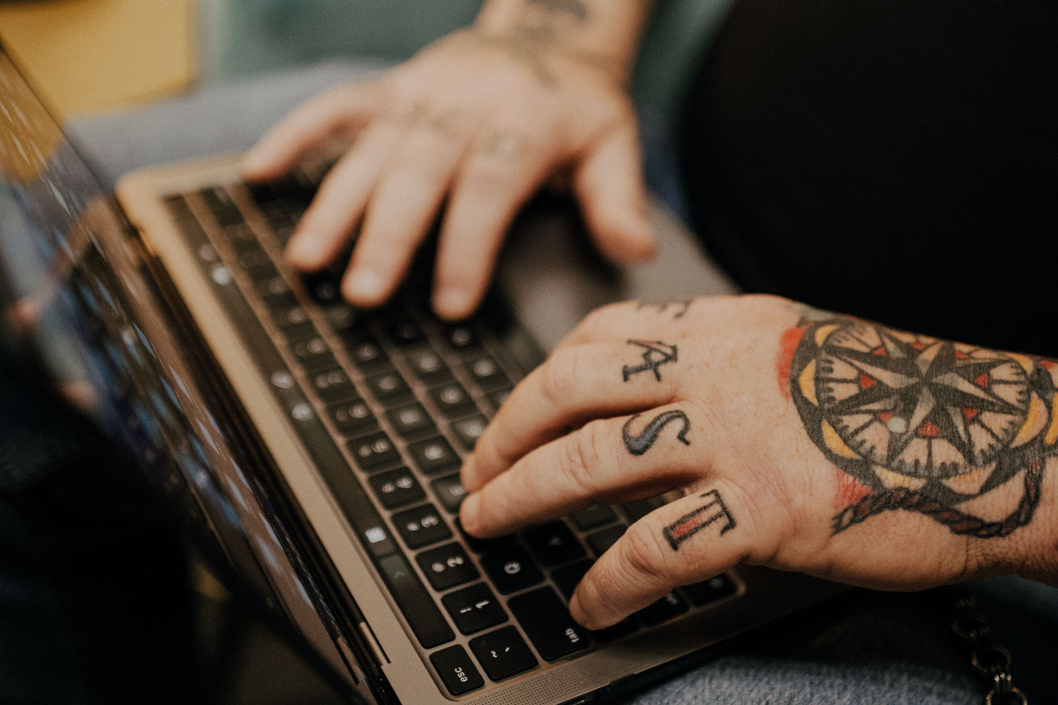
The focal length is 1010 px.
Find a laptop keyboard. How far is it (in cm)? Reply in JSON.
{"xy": [408, 445], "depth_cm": 35.1}
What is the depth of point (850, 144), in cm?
44.1
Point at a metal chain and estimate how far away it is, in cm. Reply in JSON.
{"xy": [986, 652], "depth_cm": 33.0}
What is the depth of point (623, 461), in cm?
30.6
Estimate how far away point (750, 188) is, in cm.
49.3
